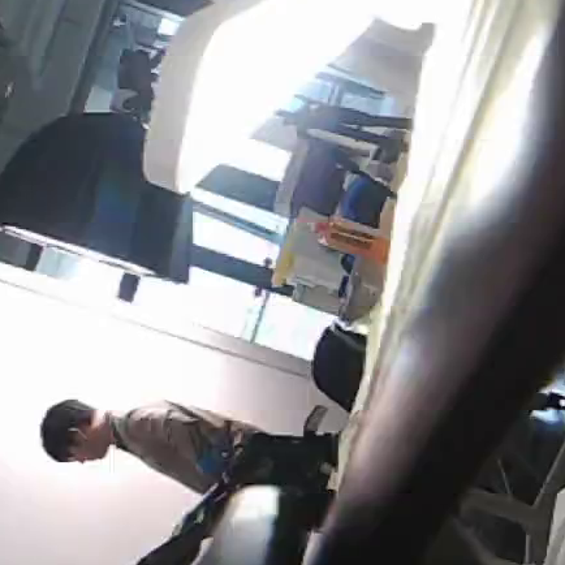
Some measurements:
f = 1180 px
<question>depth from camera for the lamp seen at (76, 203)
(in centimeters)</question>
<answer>375.0 centimeters</answer>
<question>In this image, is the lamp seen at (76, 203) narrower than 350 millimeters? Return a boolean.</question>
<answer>false</answer>
